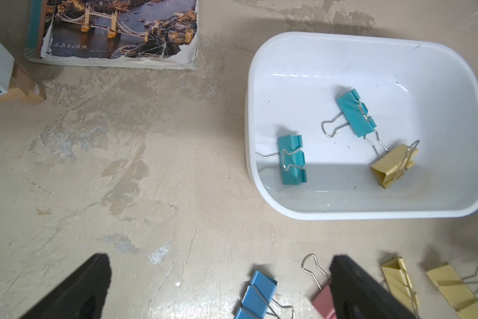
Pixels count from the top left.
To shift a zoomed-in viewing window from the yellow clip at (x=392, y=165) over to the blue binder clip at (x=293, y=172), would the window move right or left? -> left
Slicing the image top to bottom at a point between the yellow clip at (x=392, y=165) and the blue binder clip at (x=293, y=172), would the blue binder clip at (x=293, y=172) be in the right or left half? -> left
